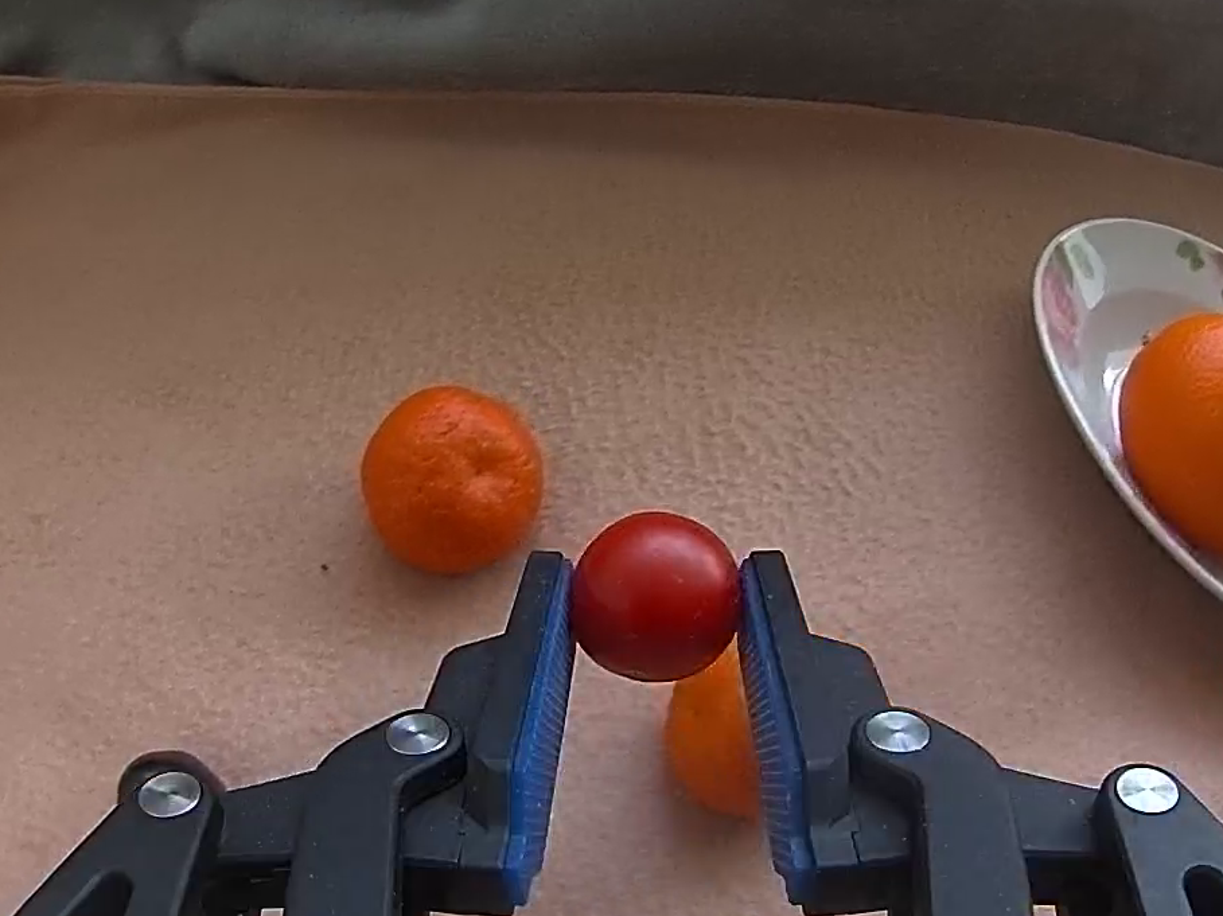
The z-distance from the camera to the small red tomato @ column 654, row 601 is 109 millimetres.
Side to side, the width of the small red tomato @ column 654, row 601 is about 24 millimetres.
